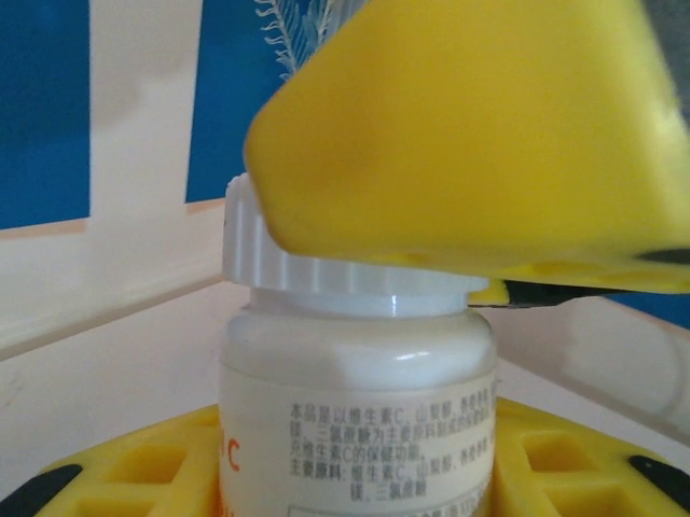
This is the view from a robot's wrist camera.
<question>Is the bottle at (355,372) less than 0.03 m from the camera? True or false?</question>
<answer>false</answer>
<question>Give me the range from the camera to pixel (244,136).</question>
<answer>0.603 m</answer>
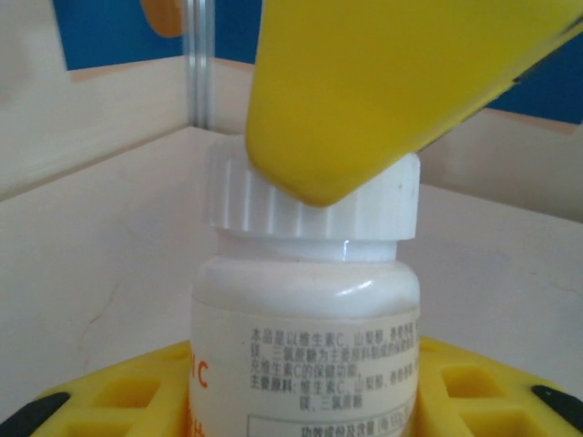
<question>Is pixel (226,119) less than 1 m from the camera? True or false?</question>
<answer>true</answer>
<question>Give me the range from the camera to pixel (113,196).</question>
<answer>0.450 m</answer>
